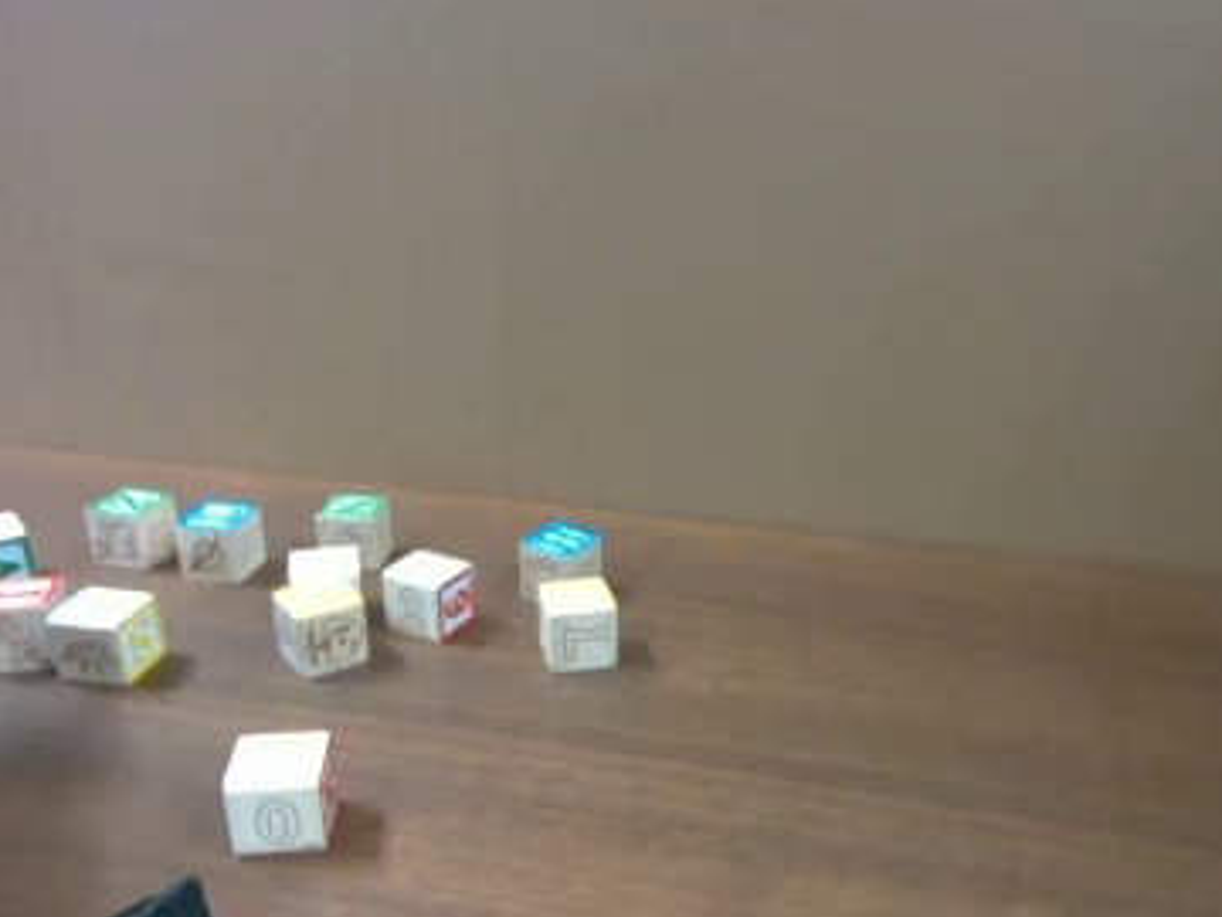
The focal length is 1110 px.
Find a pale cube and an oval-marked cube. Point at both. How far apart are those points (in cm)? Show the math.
Pale cube: at (276, 786), depth ≈ 35.9 cm
Oval-marked cube: at (429, 582), depth ≈ 49.5 cm
Offset in the image plane ≈ 6.3 cm
Depth offset = 49.5 - 35.9 = 13.6 cm
Straight-line distance = √(offset in the image plane² + depth offset²) = √(6.3² + 13.6²) = 15.0 cm
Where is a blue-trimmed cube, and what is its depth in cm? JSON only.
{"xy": [565, 548], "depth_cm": 53.0}
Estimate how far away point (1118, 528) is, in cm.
61.7
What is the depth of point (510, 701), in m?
0.462
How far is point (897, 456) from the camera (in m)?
0.619
